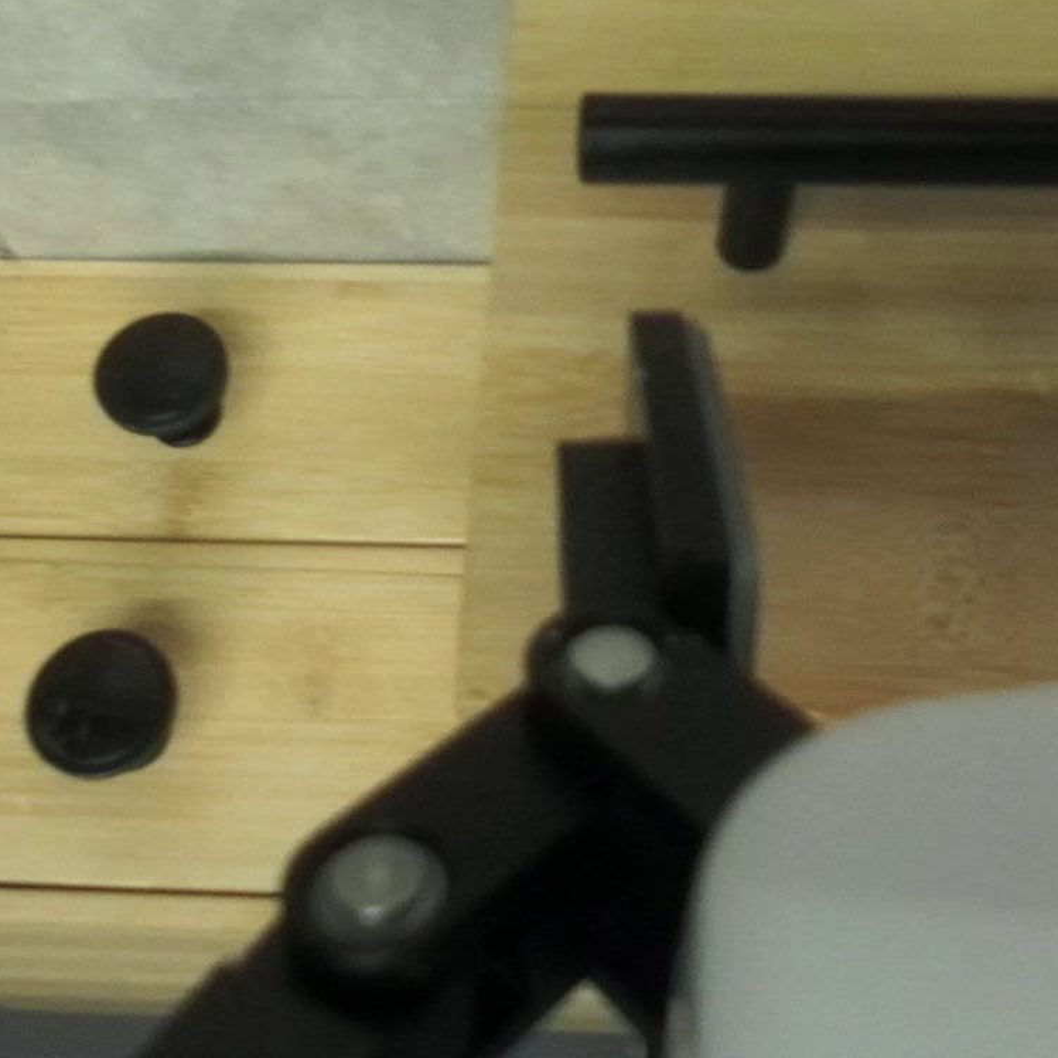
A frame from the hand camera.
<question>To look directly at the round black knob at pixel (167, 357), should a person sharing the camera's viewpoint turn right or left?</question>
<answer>left</answer>
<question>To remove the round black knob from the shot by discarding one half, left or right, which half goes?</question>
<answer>left</answer>
